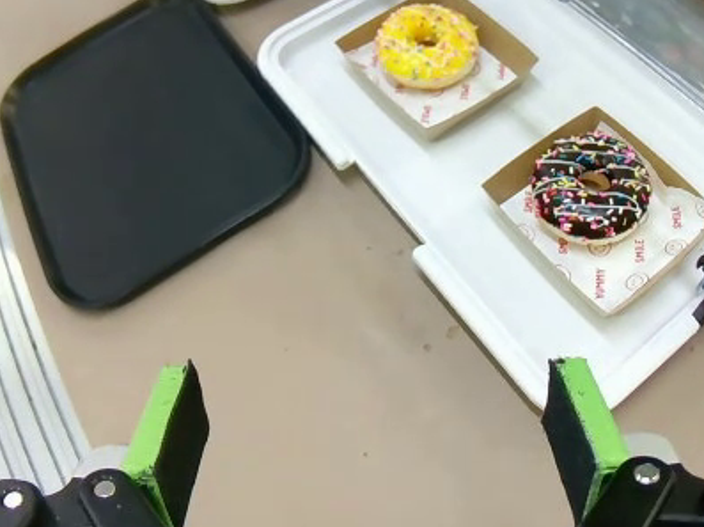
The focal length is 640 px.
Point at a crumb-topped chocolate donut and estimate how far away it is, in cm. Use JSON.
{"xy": [602, 212], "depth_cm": 46.3}
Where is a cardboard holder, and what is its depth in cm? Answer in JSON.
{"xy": [499, 43], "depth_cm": 58.6}
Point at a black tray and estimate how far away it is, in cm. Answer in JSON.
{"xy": [153, 142], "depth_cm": 57.7}
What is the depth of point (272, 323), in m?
0.473
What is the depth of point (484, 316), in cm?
44.1
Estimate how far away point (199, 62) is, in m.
0.629
